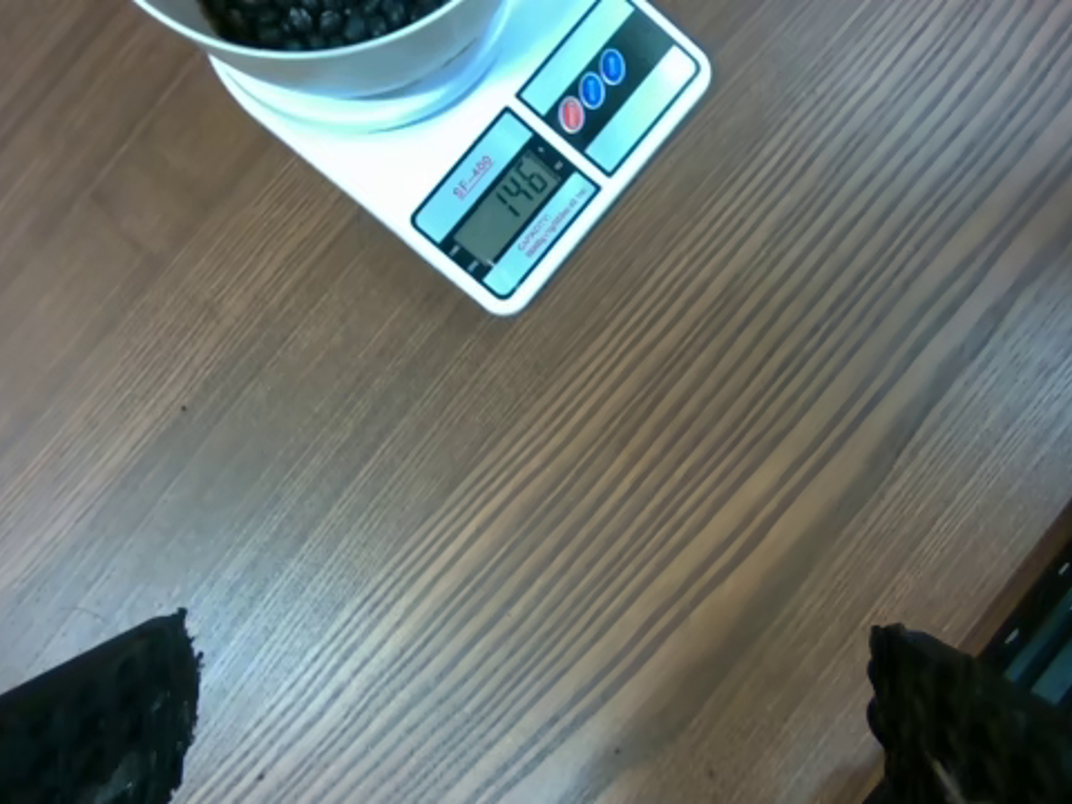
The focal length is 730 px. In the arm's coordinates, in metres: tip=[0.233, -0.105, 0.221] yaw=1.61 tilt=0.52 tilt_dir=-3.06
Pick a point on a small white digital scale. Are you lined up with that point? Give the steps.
Small white digital scale: pixel (490, 157)
Going straight down, the gripper lands at: (561, 512)
Gap right in the picture: about -0.032 m
Gap up in the picture: about 0.155 m
Picture right, in the arm's axes = (cos(yaw), sin(yaw)) = (cos(1.61), sin(1.61)) = (-0.039, 0.999)
Picture up, in the arm's axes = (-sin(yaw), cos(yaw)) = (-0.999, -0.039)
Move = gap right * picture right + gap up * picture up = -0.032 * (-0.039, 0.999) + 0.155 * (-0.999, -0.039) = (-0.154, -0.038) m
New position = tip + move = (0.233, -0.105) + (-0.154, -0.038) = (0.079, -0.143) m
Length of the move = sqrt((-0.154)^2 + (-0.038)^2) = 0.159 m
Lined up (within 0.02 m)? 0.159 >= 0.02, so no
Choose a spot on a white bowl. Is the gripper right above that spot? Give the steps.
White bowl: pixel (356, 70)
Going straight down, the gripper lands at: (561, 512)
Gap right in the picture: about -0.072 m
Gap up in the picture: about 0.160 m
Picture right, in the arm's axes = (cos(yaw), sin(yaw)) = (cos(1.61), sin(1.61)) = (-0.039, 0.999)
Picture up, in the arm's axes = (-sin(yaw), cos(yaw)) = (-0.999, -0.039)
Move = gap right * picture right + gap up * picture up = -0.072 * (-0.039, 0.999) + 0.160 * (-0.999, -0.039) = (-0.157, -0.078) m
New position = tip + move = (0.233, -0.105) + (-0.157, -0.078) = (0.076, -0.183) m
Length of the move = sqrt((-0.157)^2 + (-0.078)^2) = 0.175 m
Lined up (within 0.02 m)? 0.175 >= 0.02, so no
